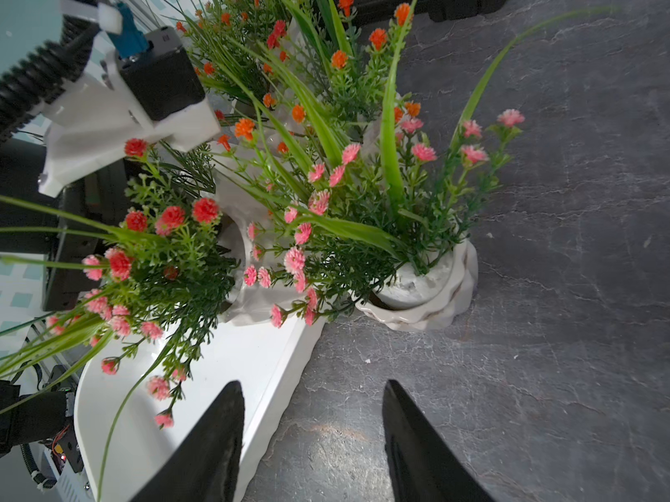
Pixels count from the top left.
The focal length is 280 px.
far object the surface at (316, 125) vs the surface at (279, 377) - the surface at (279, 377)
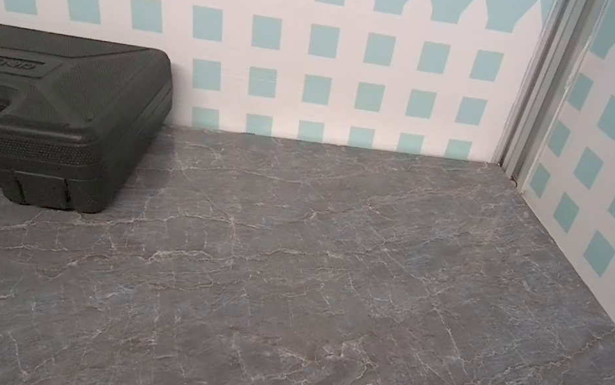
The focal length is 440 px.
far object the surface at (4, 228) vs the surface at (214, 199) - the surface at (214, 199)
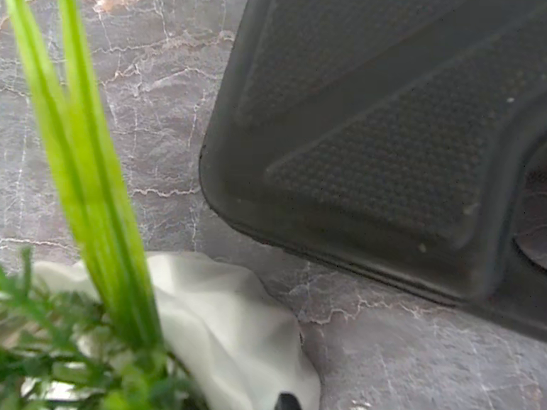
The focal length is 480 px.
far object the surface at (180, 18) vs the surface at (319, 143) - the surface at (180, 18)
